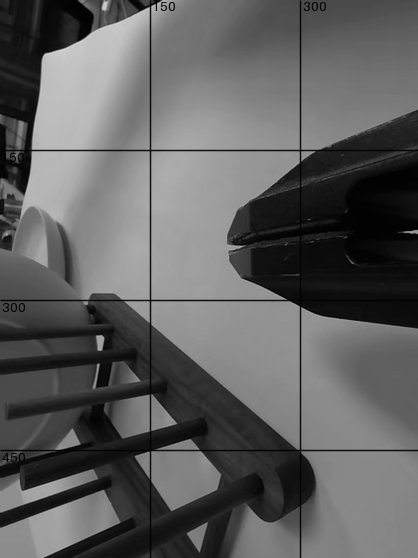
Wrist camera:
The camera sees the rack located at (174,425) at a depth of 155 millimetres.
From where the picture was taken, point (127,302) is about 269 millimetres away.
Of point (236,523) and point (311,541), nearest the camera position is point (311,541).
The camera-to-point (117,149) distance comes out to 301 millimetres.
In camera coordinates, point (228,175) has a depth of 188 millimetres.
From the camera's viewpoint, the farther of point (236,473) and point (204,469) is point (204,469).
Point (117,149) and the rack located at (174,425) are 241 millimetres apart.
